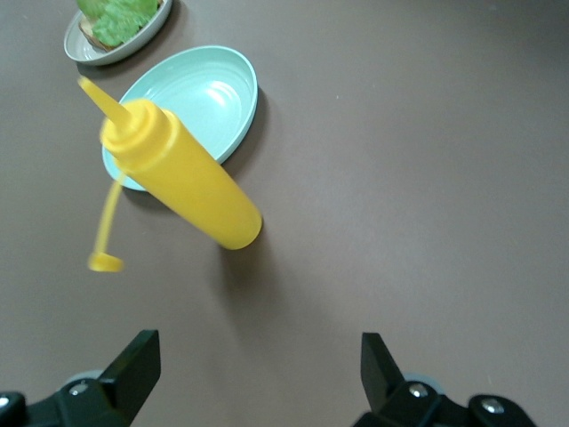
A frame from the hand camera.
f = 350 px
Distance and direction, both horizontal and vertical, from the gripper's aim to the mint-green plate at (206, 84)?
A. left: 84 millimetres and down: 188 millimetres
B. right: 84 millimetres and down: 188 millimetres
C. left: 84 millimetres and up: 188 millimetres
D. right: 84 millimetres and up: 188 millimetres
C
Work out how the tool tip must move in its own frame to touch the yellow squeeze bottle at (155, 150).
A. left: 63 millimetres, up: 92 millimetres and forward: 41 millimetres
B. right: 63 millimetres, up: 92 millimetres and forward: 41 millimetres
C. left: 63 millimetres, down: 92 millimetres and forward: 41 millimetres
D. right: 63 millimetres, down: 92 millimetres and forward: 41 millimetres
A
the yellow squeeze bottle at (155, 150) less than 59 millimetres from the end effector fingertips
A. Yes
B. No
B
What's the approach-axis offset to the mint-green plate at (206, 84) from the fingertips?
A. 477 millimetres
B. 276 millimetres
B
